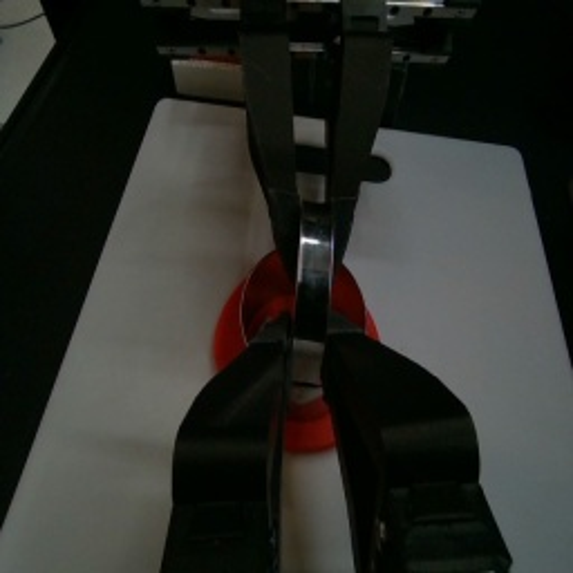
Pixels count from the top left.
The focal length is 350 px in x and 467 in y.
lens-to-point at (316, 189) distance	25 cm
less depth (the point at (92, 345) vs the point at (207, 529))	the point at (207, 529)
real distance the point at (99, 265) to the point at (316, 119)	18 cm
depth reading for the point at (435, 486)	7 cm
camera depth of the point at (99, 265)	22 cm
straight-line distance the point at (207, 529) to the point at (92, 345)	16 cm
